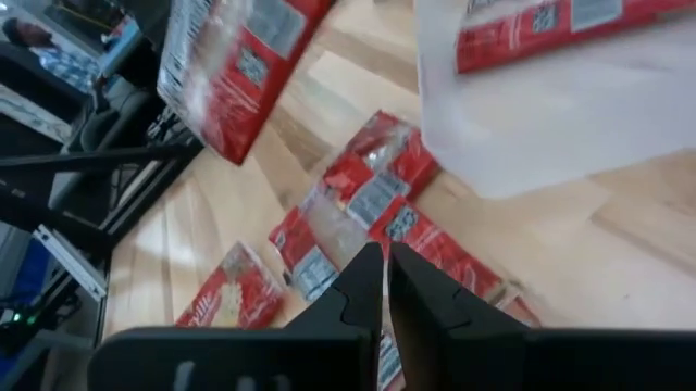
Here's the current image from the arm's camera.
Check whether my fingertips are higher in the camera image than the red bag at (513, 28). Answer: no
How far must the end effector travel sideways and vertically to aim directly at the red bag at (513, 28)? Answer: right by 120 mm; up by 85 mm
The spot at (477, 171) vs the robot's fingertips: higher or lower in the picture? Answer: higher
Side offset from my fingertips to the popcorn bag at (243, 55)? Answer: left by 82 mm
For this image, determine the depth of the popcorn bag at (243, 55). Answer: 230 mm
